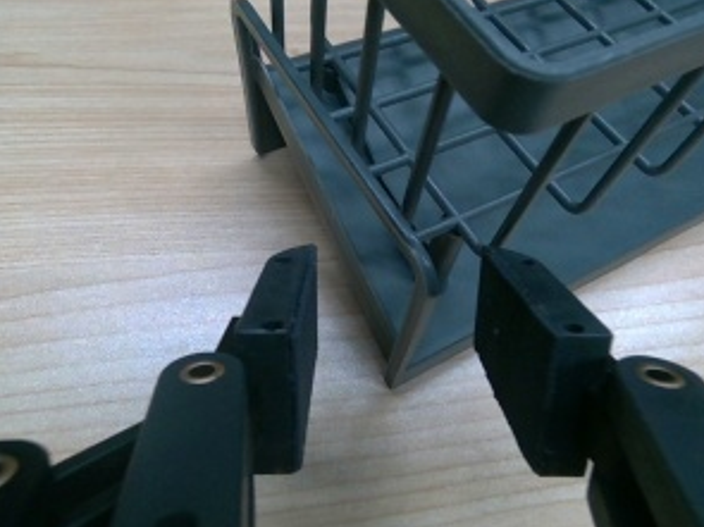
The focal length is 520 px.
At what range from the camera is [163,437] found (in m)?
0.058

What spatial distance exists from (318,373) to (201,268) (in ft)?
0.156

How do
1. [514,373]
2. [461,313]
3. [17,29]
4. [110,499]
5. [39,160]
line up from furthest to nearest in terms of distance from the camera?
[17,29], [39,160], [461,313], [514,373], [110,499]

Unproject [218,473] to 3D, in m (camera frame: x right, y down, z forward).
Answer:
(-0.014, 0.022, 0.053)

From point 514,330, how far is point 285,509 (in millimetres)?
76

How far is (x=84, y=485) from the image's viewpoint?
2.43 inches

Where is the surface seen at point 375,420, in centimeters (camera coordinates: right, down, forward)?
(0.6, 4.2, 13.8)

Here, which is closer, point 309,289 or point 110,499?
point 110,499

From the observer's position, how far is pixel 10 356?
13.6cm

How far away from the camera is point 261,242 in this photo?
0.161 metres

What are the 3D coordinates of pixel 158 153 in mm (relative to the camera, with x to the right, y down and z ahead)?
(-66, -37, 174)

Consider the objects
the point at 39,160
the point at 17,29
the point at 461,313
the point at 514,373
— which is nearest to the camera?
the point at 514,373

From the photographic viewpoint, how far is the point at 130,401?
134mm

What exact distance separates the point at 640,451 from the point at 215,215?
0.441 feet

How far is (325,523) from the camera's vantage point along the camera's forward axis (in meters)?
0.125

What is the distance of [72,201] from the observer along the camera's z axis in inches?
6.36

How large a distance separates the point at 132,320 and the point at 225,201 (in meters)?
0.048

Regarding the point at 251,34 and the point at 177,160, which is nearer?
the point at 251,34

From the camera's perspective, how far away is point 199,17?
0.692 feet

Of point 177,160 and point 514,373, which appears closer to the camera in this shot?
point 514,373

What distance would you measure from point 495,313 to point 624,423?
0.031m

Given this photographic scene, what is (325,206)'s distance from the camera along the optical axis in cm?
14.6

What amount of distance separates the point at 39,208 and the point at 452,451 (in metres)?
0.142
